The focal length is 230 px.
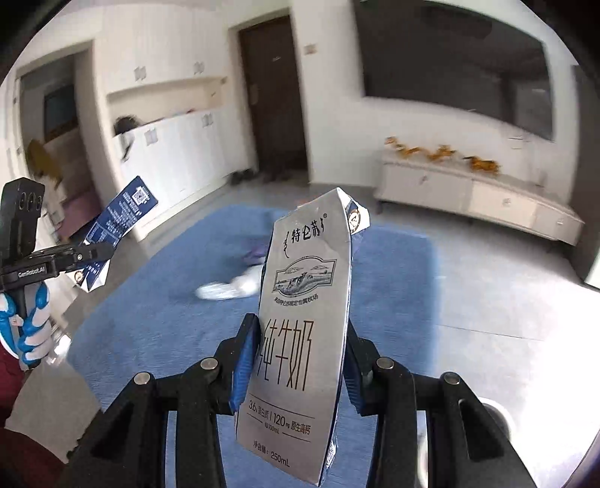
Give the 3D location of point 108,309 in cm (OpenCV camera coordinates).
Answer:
(-40.2, 10.4, 36.3)

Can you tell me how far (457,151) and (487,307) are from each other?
1077 millimetres

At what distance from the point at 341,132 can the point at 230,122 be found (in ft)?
4.72

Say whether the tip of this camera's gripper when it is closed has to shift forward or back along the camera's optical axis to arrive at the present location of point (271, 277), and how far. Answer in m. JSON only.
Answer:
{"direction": "back", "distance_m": 0.020}

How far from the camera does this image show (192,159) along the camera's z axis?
1.98m

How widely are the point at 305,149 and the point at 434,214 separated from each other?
152.1cm

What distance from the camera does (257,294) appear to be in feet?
1.19

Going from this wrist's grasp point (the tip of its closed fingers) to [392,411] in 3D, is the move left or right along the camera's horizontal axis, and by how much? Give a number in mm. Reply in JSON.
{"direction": "right", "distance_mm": 27}

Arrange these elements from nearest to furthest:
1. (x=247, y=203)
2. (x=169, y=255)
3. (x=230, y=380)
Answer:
1. (x=230, y=380)
2. (x=169, y=255)
3. (x=247, y=203)

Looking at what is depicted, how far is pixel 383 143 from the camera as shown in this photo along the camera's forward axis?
1416 mm

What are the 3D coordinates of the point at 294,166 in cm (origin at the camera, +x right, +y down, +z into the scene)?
(-2.6, -109.3, 250.1)

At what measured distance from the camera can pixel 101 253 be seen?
16.3cm

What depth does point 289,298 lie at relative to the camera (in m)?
0.10

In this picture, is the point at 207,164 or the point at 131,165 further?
the point at 207,164

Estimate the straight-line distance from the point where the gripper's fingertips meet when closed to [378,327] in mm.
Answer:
199

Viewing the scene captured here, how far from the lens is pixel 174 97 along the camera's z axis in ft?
5.61

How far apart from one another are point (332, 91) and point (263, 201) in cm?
109.4

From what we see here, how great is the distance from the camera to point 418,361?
0.776 feet

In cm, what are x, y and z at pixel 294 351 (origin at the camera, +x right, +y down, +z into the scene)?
(-0.1, 3.5, 8.6)

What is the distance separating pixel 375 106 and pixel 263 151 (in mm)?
1618

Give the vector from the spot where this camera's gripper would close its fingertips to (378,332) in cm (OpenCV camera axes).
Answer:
(10.8, 5.8, 15.2)

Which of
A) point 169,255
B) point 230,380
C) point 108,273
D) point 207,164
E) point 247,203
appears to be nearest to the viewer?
point 230,380

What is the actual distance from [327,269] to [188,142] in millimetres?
2371

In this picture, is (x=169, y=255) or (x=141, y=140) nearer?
(x=169, y=255)

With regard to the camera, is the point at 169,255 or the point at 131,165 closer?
the point at 169,255

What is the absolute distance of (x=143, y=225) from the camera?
167.4cm

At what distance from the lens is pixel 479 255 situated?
41.46 inches
